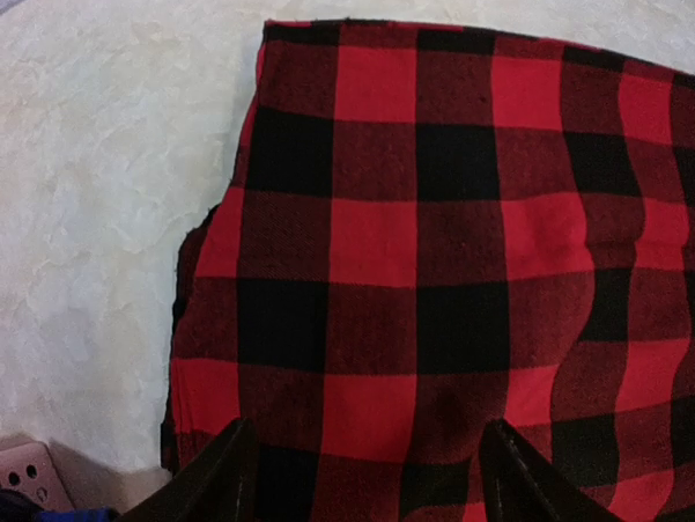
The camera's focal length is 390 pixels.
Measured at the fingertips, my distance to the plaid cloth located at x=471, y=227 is 110 millimetres.
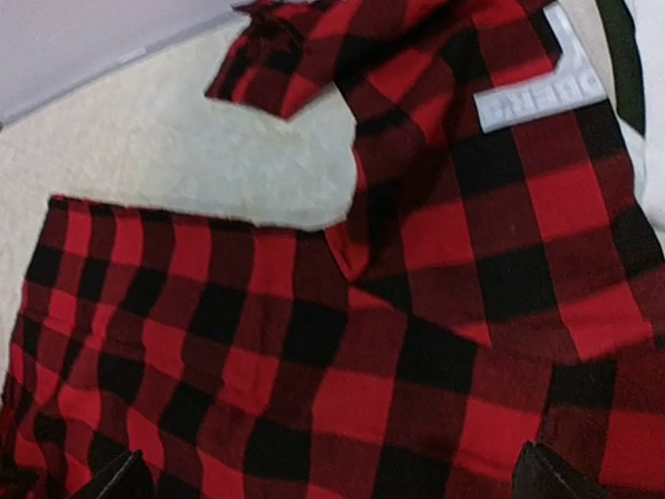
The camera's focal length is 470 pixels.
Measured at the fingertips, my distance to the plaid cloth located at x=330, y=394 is 164 millimetres.
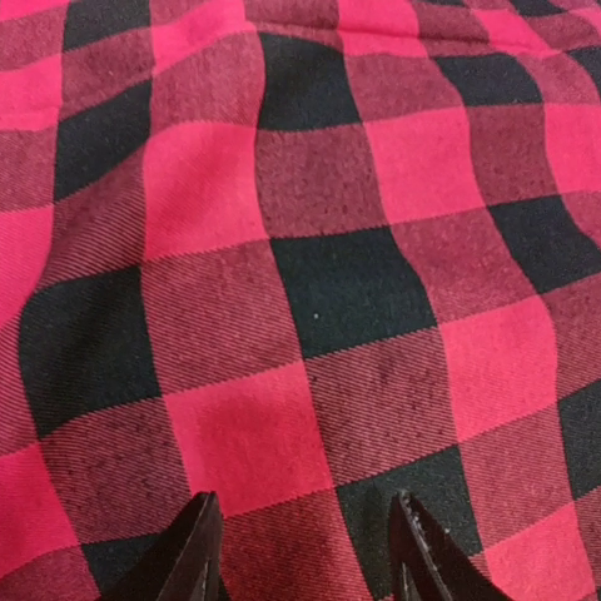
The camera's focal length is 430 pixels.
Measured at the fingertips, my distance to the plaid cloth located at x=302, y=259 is 71 millimetres.
